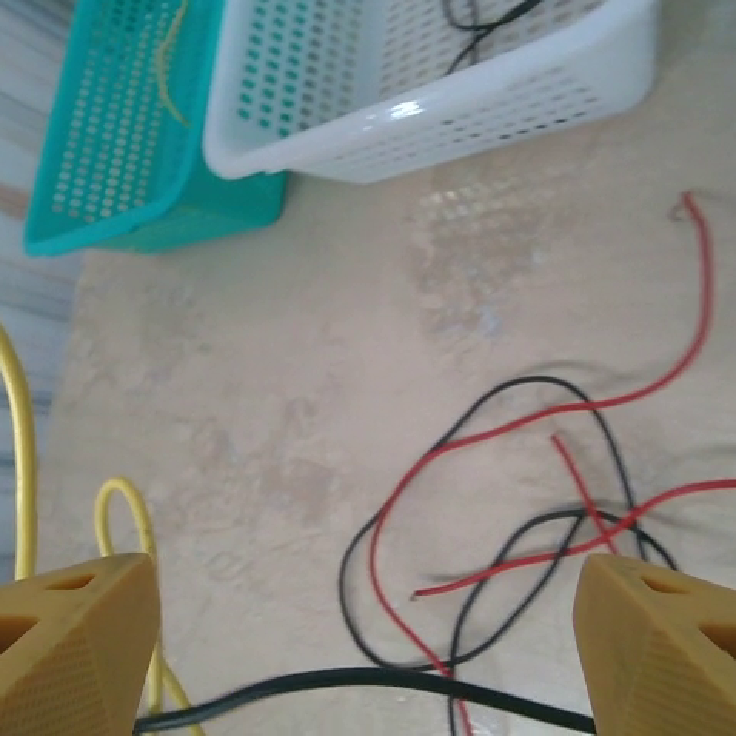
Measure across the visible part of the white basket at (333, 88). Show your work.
Real span: about 24.6 cm
Opposite edges: (211, 90), (649, 90)
Span in pixels = 649 - 211 = 438 px
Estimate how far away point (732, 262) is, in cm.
26.3
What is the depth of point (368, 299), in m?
0.397
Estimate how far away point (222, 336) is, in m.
0.493
